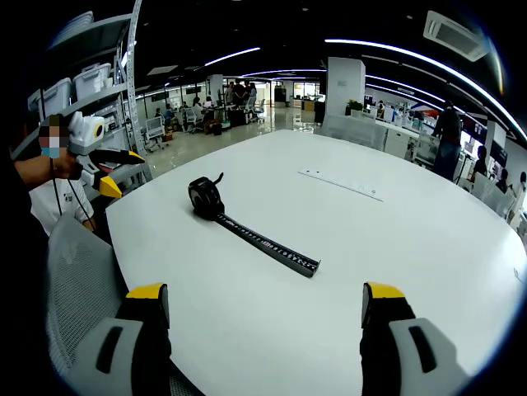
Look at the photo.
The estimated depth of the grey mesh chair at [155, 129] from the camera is 3.163 m.
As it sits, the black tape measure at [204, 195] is 0.080 m tall.
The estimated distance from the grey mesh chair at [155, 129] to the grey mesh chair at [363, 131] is 4.083 m.
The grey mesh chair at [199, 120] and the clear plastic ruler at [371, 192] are 5.160 m apart.
